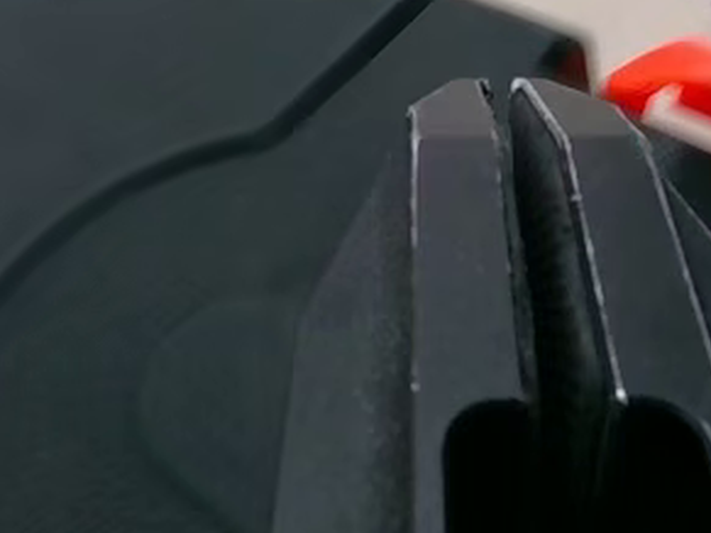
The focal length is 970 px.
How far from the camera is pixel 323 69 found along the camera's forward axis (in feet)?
0.565

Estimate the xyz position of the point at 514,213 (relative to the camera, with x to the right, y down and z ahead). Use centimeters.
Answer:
(1.2, -0.4, 7.0)

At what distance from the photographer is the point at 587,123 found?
0.075 metres

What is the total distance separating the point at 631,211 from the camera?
67mm

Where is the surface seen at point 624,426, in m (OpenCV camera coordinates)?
(0.016, 0.009, 0.057)

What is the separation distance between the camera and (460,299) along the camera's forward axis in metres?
0.062

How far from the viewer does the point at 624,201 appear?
0.222ft

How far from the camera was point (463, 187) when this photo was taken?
6.9 cm

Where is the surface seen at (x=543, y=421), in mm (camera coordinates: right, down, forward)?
(12, 10, 64)

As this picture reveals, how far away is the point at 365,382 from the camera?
6.1cm

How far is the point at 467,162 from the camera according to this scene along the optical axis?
71 mm

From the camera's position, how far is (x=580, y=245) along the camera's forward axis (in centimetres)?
6.6
